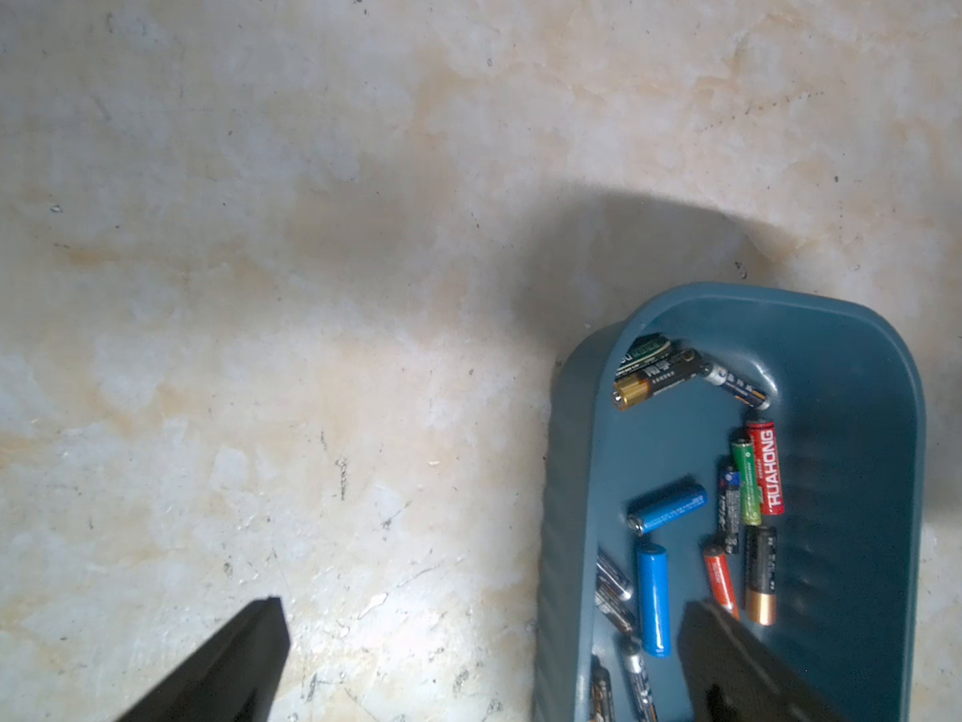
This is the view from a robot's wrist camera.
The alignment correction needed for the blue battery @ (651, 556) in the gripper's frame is 3.0 inches right and 3.6 inches down.
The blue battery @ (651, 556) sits 6.0 inches from the gripper's fingertips.
